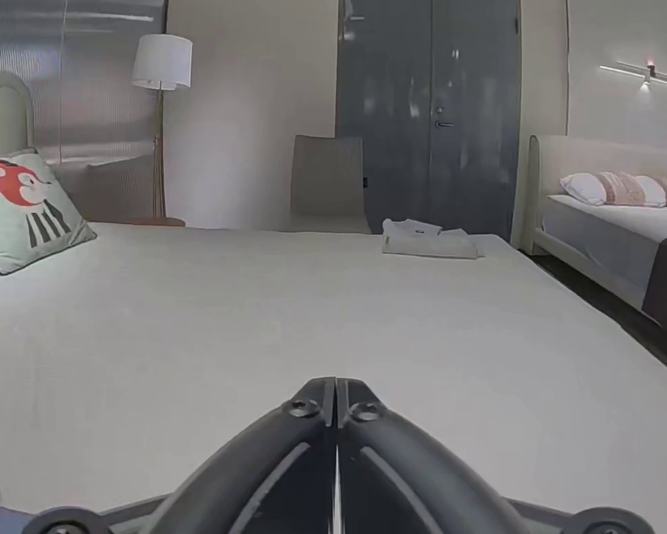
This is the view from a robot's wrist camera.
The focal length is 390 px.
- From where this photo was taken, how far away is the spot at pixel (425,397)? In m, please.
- From the lens, the spot at pixel (425,397) is about 0.51 m away.
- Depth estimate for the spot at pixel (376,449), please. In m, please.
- The camera depth at the spot at pixel (376,449) is 0.08 m.
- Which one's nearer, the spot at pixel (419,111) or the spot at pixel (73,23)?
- Of the two, the spot at pixel (419,111) and the spot at pixel (73,23), the one nearest the camera is the spot at pixel (73,23).
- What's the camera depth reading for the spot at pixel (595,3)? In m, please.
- The camera sees the spot at pixel (595,3) at a depth of 2.25 m.
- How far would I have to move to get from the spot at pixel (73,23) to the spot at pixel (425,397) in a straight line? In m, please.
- The 3D distance between the spot at pixel (73,23) and the spot at pixel (425,397) comes to 2.33 m.
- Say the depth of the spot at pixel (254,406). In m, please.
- The depth of the spot at pixel (254,406) is 0.48 m.
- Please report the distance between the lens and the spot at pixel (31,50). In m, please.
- The estimated depth of the spot at pixel (31,50) from the camera is 1.25 m.
